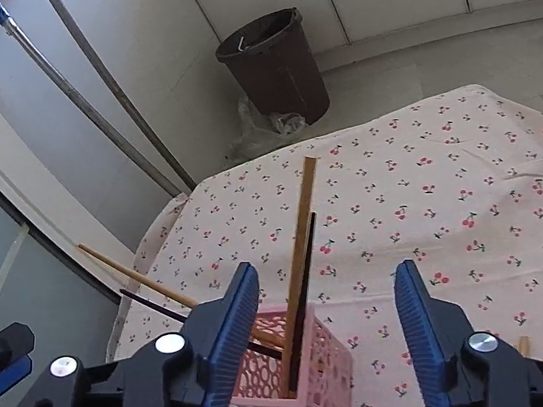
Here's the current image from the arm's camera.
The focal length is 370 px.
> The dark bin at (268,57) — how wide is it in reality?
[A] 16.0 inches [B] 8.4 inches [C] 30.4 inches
[B]
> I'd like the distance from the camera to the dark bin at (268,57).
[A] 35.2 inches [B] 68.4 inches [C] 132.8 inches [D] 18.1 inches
[A]
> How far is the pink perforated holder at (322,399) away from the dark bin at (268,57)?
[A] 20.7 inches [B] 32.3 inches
[B]
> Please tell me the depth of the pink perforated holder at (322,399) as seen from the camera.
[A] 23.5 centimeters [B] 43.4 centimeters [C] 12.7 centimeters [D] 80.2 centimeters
[A]
